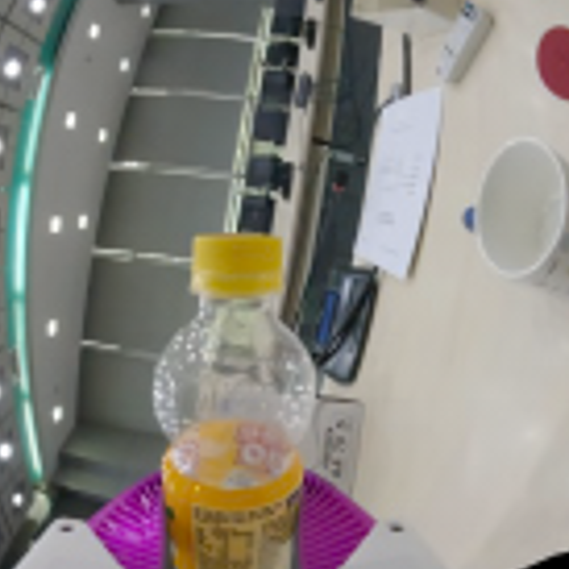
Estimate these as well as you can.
Point to the white cup, then give the depth in feet.
=> (529,213), 0.8 ft
Measure the broad pale table at (434,388) to the surface at (47,151), straight line.
=> 12.8 ft
